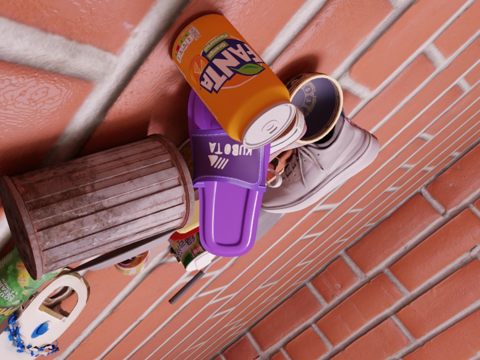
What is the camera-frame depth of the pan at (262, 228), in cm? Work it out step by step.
Edge pixels: (174, 303), (269, 212)
Real span parallel to the image plane ~ 29.9 cm
Span in the image = sqrt((269 - 174)**2 + (303 - 212)**2) = 132 px
Focal length ~ 460 px
Depth = focal length * real span / span in the image = 460 * 29.9 / 132 = 104.2 cm
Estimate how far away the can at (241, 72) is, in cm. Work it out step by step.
Edge pixels: (186, 26), (278, 136)
Real span parallel to the image plane ~ 15.8 cm
Span in the image = sqrt((278 - 186)**2 + (136 - 26)**2) = 143 px
Depth = focal length * real span / span in the image = 460 * 15.8 / 143 = 50.8 cm
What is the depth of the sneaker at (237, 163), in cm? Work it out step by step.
Edge pixels: (201, 101), (201, 206)
Real span parallel to the image plane ~ 15.9 cm
Span in the image = 206 - 101 = 105 px
Depth = focal length * real span / span in the image = 460 * 15.9 / 105 = 69.7 cm
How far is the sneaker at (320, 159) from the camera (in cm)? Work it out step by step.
Edge pixels: (261, 208), (367, 131)
Real span parallel to the image plane ~ 25.1 cm
Span in the image = sqrt((367 - 261)**2 + (208 - 131)**2) = 131 px
Depth = focal length * real span / span in the image = 460 * 25.1 / 131 = 88.1 cm
